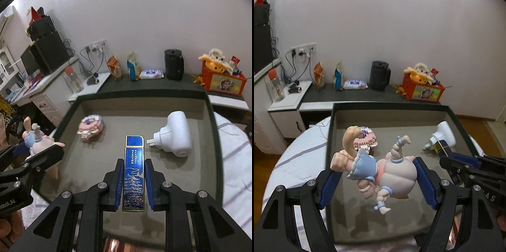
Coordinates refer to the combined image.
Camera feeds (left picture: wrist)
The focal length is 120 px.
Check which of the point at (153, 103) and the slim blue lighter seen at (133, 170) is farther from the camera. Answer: point at (153, 103)
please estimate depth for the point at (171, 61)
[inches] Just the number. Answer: 28
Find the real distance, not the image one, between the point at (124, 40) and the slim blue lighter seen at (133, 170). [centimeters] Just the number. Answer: 103
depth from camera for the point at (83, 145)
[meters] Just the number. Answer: 0.24
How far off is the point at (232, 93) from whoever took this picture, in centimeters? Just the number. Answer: 59
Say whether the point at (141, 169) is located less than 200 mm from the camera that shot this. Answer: yep
